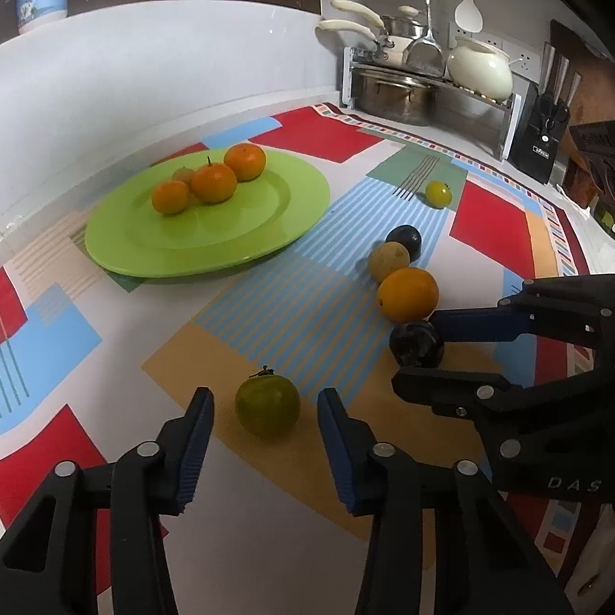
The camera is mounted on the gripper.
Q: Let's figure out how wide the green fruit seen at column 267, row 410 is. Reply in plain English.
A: Best guess: 2.8 cm.
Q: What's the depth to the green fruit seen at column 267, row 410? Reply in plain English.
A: The depth is 11.4 cm.
